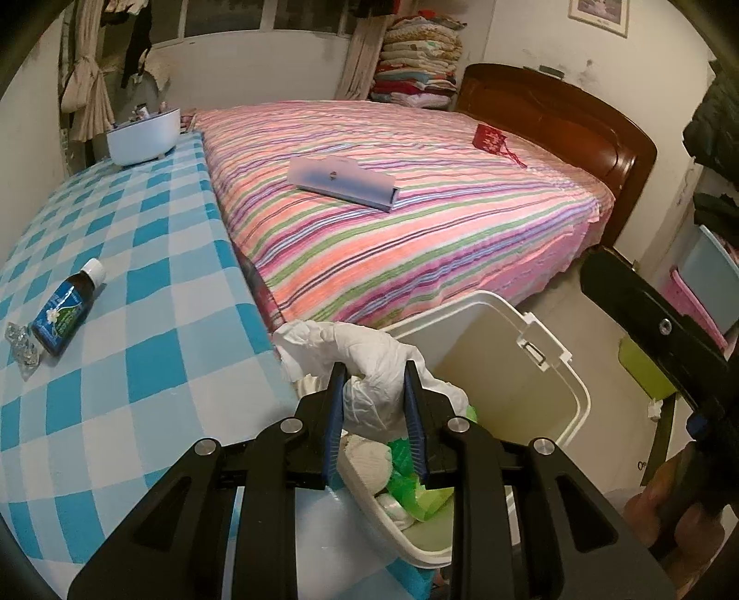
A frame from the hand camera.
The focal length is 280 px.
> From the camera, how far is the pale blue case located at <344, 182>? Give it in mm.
From the lens, the pale blue case located at <344, 182> is about 346 mm away.
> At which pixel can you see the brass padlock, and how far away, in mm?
I'd need a view that shows the brass padlock, and this one doesn't.
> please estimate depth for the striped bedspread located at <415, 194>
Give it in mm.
The range from the camera to the striped bedspread located at <415, 194> is 426 mm.
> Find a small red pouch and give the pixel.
<489, 137>
